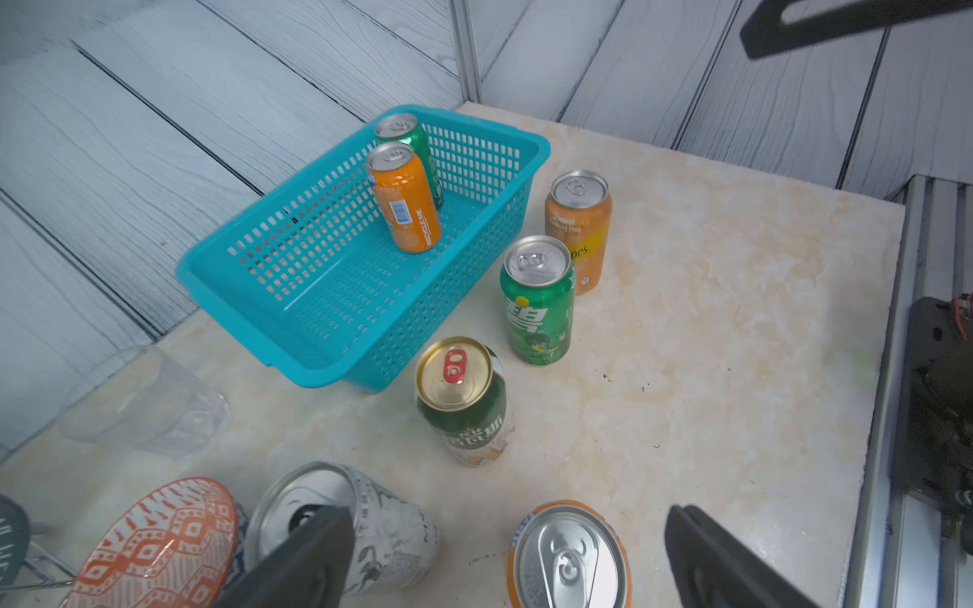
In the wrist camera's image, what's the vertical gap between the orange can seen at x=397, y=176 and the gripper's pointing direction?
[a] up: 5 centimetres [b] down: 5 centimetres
[a] up: 5 centimetres
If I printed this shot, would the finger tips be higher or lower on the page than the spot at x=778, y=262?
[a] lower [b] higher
[a] lower
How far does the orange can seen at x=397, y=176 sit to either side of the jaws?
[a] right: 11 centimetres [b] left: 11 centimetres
[b] left: 11 centimetres
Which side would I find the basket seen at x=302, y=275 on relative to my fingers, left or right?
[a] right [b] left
[b] left
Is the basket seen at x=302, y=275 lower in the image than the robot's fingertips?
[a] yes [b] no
[b] no
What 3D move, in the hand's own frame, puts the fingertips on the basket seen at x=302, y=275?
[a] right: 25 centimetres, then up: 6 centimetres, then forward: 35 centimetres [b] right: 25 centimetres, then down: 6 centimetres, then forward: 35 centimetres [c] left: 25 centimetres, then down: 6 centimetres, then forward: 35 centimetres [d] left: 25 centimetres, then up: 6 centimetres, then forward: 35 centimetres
[c] left: 25 centimetres, then down: 6 centimetres, then forward: 35 centimetres
